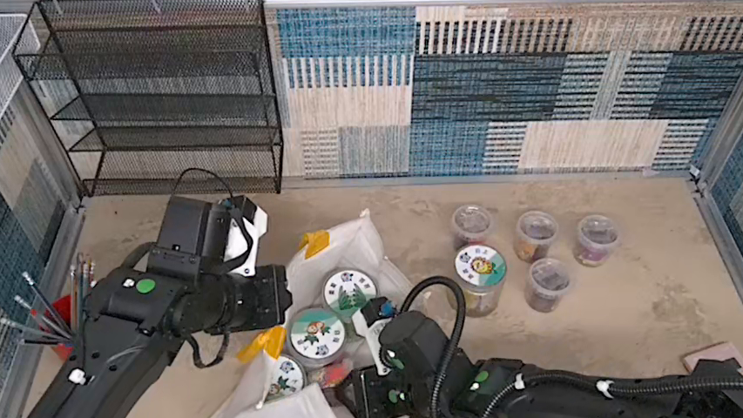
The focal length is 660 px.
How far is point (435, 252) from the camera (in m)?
1.14
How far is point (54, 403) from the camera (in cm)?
47.6
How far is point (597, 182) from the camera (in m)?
1.24
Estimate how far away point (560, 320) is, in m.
1.05
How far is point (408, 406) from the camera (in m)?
0.76
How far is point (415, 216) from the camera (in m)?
1.19
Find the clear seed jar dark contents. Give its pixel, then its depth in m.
(597, 234), 1.076 m
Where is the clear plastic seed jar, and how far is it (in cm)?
(474, 220), 110.1 cm
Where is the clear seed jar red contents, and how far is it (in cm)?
(536, 226), 108.6 cm
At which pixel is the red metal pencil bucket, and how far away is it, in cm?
(63, 306), 93.5 cm
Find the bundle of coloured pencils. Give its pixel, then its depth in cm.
(82, 270), 91.0 cm
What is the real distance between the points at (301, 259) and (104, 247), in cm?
48.5
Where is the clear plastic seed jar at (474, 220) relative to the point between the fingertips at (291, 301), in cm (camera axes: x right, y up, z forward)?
27.1, 10.9, 30.0
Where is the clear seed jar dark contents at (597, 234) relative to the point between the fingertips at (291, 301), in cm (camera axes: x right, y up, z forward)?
46.7, 8.6, 27.5
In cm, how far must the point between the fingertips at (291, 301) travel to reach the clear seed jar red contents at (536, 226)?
47.8
